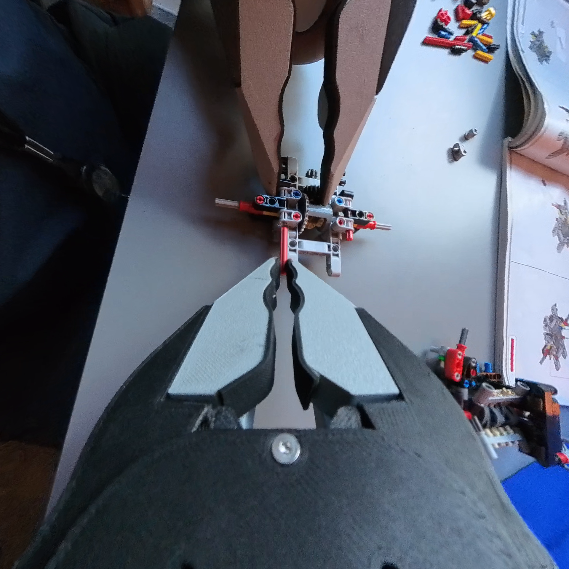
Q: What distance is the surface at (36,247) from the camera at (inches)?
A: 6.3
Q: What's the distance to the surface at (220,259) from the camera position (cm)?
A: 16.7
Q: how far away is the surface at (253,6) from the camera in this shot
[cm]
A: 10.6
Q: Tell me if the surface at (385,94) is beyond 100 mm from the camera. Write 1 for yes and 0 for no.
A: 1
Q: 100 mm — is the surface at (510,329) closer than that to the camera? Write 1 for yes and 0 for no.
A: 0
